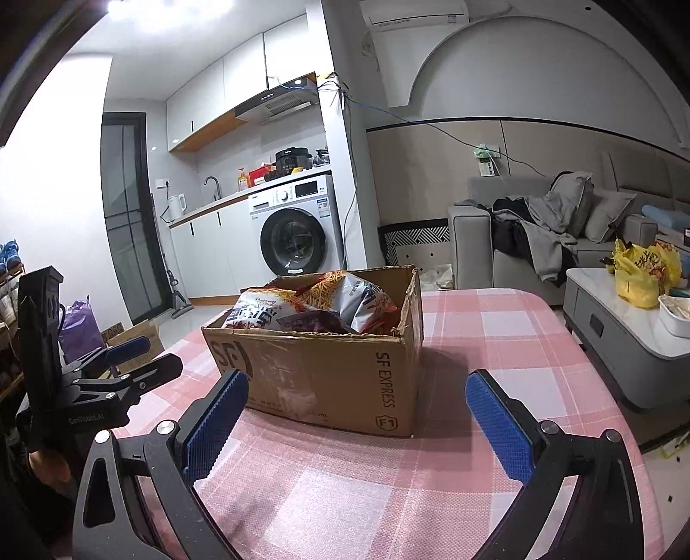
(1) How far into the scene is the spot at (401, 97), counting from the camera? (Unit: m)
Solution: 1.78 m
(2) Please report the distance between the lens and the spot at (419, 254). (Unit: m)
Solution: 2.29 m
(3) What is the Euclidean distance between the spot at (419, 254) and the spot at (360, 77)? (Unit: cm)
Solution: 177 cm
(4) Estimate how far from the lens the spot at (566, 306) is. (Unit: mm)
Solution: 815 mm
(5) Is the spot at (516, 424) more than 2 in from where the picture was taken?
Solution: Yes
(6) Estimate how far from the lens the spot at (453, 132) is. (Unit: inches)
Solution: 71 in
